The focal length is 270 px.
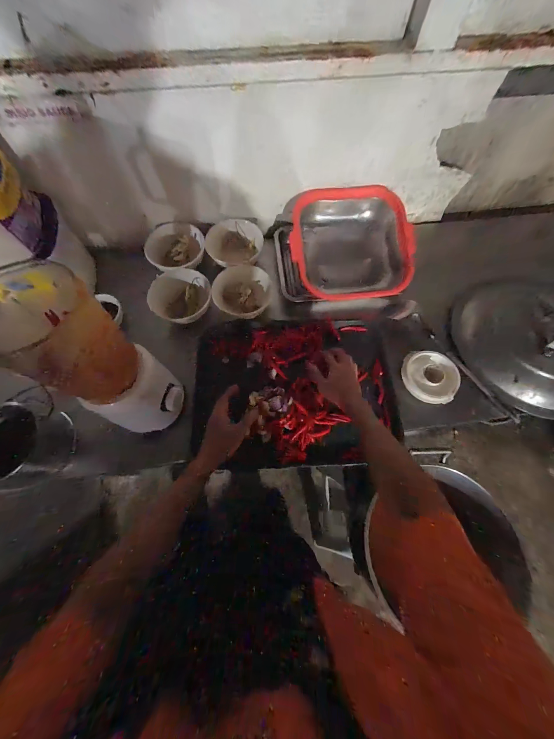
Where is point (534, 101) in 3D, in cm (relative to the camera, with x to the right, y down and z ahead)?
(60.7, -63.2, 63.0)

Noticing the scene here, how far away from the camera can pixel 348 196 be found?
0.72 m

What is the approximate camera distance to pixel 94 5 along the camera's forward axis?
42.4 cm

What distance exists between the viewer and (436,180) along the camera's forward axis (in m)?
0.73

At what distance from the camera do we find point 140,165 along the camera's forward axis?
0.61m

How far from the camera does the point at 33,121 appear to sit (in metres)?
0.50

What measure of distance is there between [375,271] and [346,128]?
12.58 inches

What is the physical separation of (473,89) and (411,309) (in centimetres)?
45.1

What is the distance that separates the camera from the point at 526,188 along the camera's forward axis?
0.81m

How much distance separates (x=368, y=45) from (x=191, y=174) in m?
0.43

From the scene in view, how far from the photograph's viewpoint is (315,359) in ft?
2.05

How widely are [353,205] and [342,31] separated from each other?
1.093 feet

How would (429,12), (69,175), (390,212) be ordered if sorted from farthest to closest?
(390,212)
(69,175)
(429,12)

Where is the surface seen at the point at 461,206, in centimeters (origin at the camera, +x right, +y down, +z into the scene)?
(59.3, -52.3, 85.5)

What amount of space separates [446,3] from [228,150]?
17.70 inches

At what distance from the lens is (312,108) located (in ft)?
1.84

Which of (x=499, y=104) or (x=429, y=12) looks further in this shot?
(x=499, y=104)

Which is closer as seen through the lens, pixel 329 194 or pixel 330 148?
pixel 330 148

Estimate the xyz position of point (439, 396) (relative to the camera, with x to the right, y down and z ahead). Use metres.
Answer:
(0.368, 0.060, 0.604)

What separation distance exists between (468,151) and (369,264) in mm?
405

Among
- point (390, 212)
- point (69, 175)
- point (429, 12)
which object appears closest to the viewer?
point (429, 12)

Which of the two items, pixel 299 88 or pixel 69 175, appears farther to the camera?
pixel 69 175

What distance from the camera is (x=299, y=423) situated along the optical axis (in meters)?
0.58
